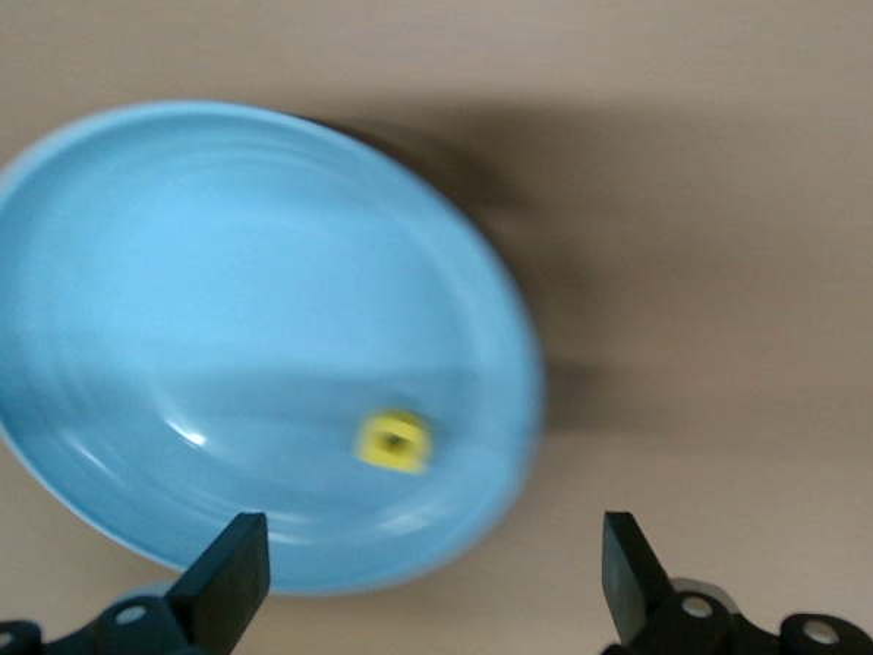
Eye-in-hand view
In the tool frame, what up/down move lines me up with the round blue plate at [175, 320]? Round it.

Move the gripper 5 cm up.

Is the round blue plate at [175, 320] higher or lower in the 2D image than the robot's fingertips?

The round blue plate at [175, 320] is higher in the 2D image.

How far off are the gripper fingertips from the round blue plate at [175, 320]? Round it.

My estimate: 13 cm.

